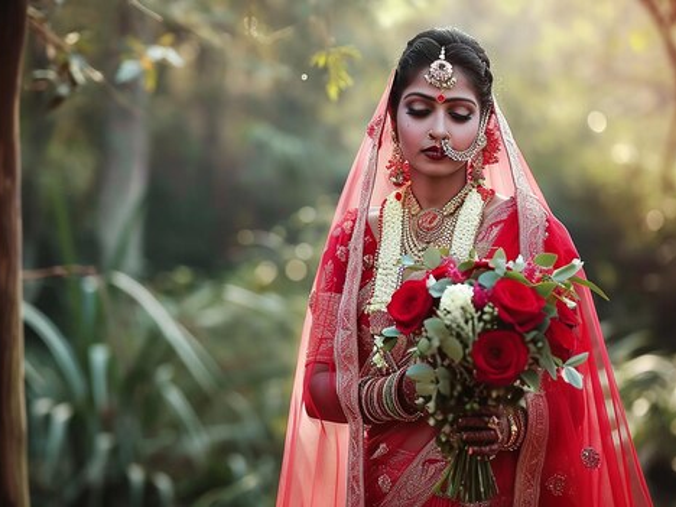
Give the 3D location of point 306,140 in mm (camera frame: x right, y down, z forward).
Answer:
(-326, -1181, 11844)

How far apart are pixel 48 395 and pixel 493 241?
12.7ft

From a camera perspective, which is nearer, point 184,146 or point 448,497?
point 448,497

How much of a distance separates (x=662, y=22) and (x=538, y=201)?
11.8 ft

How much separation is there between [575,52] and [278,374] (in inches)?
278

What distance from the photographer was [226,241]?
42.6ft

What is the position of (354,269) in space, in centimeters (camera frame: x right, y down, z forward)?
(4, 4, 252)

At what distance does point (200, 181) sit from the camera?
13.0 metres

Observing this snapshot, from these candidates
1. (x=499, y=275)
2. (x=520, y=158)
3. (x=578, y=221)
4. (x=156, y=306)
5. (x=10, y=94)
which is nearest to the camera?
(x=499, y=275)

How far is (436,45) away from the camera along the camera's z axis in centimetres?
249

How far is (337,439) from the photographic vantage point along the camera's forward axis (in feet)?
8.66

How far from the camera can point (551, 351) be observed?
220 cm

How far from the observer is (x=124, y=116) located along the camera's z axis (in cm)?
888

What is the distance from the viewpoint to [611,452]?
8.02 ft

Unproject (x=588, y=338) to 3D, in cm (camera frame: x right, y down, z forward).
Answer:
(54, 18, 245)

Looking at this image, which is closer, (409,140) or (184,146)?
(409,140)

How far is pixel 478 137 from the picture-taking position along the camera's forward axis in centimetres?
248

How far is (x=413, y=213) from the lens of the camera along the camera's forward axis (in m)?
2.55

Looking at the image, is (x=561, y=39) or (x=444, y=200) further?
(x=561, y=39)

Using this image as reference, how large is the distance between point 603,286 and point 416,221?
314 inches

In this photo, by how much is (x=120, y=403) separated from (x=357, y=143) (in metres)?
7.15

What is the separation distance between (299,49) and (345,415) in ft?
18.1

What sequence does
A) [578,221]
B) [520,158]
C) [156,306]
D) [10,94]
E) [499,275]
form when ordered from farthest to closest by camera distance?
[578,221], [156,306], [10,94], [520,158], [499,275]
